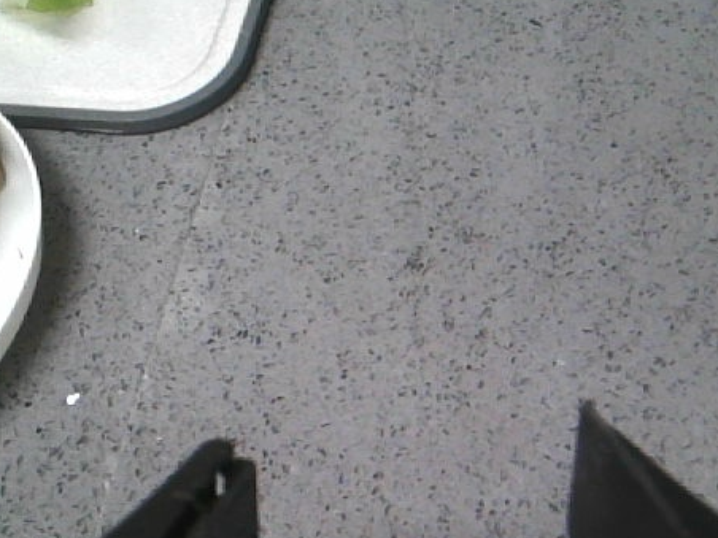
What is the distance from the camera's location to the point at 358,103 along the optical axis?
31.7cm

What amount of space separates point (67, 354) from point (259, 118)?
0.12 metres

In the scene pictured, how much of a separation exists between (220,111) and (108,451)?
0.471 ft

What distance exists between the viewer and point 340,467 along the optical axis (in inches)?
9.23

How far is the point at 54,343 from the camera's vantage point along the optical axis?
0.27m

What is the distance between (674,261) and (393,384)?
106 mm

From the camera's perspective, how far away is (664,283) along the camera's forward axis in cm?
26.0

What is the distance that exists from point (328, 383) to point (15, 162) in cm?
14.4

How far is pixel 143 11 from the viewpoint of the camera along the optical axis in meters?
0.35

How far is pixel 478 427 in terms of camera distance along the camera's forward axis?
23.7 cm

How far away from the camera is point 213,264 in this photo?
10.99 inches

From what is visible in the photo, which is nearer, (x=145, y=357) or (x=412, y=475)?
(x=412, y=475)

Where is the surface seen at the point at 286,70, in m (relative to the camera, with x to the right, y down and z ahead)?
(-0.030, -0.083, 0.331)

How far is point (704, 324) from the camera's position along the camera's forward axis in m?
0.25

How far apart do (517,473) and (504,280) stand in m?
0.07

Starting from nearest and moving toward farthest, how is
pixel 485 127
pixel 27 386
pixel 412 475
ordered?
pixel 412 475 → pixel 27 386 → pixel 485 127

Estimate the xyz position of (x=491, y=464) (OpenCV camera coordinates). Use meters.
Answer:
(0.039, 0.058, 0.231)

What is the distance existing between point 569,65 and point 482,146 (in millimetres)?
57

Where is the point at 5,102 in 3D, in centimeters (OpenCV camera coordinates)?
(-14.1, -6.7, 32.4)

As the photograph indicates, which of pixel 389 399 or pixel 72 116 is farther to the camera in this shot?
pixel 72 116

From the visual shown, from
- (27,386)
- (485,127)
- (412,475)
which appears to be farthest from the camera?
(485,127)

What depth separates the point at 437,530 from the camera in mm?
222
